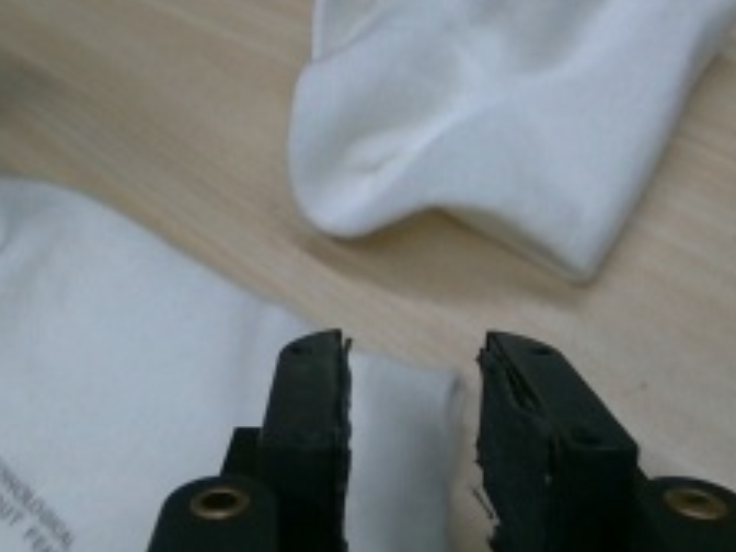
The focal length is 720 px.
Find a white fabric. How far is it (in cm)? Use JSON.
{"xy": [504, 70], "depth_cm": 16.1}
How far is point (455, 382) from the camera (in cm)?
13.9
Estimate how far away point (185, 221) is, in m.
0.170
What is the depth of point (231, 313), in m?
0.151
